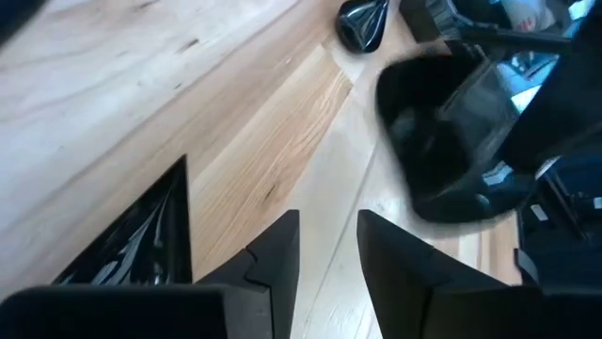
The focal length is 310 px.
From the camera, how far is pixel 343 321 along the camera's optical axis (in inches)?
6.70

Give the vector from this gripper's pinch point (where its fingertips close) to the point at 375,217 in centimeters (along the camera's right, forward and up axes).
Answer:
(1.4, -1.0, 0.5)

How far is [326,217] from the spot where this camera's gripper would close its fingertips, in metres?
0.078

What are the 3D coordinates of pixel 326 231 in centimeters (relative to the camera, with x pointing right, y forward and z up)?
(1.4, 18.4, -3.5)

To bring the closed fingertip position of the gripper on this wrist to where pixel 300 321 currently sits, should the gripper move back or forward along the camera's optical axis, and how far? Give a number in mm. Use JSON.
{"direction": "forward", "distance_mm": 43}

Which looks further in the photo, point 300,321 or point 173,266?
point 300,321

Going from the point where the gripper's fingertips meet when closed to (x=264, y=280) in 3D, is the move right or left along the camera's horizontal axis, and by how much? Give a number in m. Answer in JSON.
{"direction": "left", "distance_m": 0.018}

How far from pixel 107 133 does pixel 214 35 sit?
8.8 cm

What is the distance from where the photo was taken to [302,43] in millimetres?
229

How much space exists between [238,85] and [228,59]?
0.65 inches

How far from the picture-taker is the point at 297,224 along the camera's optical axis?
0.094 meters

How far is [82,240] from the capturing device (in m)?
0.107

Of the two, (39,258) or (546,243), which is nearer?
(39,258)

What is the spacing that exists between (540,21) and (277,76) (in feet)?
9.237

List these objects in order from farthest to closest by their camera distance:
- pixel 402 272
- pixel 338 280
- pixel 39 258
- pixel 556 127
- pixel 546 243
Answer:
1. pixel 546 243
2. pixel 338 280
3. pixel 556 127
4. pixel 39 258
5. pixel 402 272

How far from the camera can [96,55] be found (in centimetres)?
13.0

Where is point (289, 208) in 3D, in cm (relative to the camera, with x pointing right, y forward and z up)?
(-0.8, 17.1, -2.0)

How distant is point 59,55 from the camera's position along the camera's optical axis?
0.395 ft

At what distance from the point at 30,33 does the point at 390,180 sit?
0.746 feet

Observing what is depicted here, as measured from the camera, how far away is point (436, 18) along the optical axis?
1.274ft

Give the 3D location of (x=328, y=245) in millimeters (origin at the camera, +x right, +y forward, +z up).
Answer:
(15, 181, -43)

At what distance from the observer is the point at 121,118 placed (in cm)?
12.8

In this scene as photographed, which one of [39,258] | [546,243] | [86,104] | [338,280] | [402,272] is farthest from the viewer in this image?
[546,243]

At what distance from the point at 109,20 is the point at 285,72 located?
102mm

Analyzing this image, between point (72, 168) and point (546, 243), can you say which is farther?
point (546, 243)

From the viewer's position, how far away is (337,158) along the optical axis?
0.695ft

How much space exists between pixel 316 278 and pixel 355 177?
0.080 m
